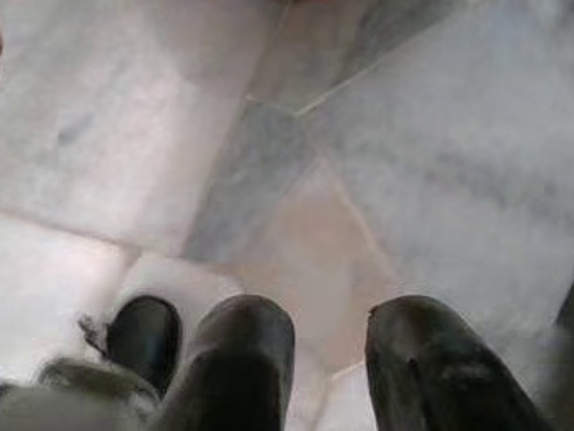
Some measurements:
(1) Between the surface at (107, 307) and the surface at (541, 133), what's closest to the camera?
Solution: the surface at (107, 307)
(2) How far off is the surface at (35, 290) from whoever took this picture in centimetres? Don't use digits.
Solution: sixty-two centimetres
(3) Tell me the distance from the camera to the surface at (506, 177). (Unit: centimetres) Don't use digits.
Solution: seventy-three centimetres
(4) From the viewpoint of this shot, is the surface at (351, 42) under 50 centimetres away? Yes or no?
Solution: no
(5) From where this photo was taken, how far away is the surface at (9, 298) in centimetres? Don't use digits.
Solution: sixty-two centimetres
